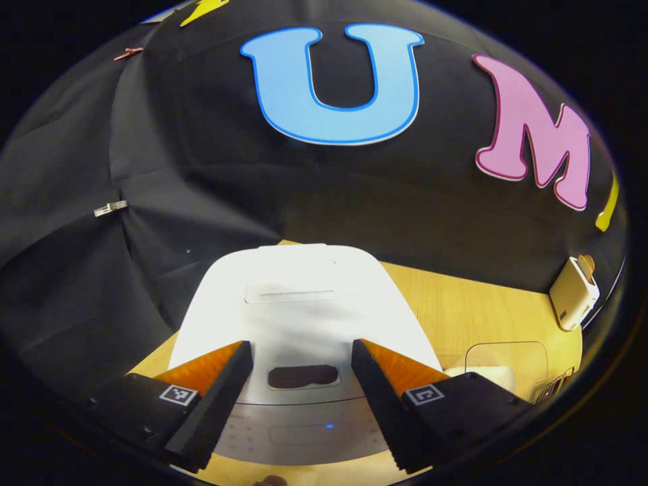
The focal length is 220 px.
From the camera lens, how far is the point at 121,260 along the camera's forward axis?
0.424 m

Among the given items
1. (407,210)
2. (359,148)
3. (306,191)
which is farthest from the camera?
(306,191)

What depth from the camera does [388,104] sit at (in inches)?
10.73

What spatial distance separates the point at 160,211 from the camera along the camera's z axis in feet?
1.629

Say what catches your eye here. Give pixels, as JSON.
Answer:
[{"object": "clear rice container", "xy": [505, 361]}, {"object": "toaster", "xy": [574, 291]}, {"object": "white rice cooker", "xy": [302, 304]}, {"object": "dark oval button", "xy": [302, 376]}]

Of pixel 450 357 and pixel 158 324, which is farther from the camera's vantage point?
pixel 158 324

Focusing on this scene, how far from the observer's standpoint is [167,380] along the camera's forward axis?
6.5cm

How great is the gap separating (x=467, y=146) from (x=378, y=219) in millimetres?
259

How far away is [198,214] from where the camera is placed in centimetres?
55.5

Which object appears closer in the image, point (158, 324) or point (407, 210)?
point (407, 210)

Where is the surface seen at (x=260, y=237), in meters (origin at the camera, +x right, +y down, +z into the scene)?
(-0.188, -0.018, 0.620)

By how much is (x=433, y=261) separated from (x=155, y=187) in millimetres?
787

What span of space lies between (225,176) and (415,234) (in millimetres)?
481

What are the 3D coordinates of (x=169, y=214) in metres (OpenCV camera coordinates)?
(-0.452, -0.103, 0.515)

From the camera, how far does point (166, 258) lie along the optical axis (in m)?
0.555

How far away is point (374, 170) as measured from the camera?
0.374 metres

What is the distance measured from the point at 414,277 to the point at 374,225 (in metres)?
0.194

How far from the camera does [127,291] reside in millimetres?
443
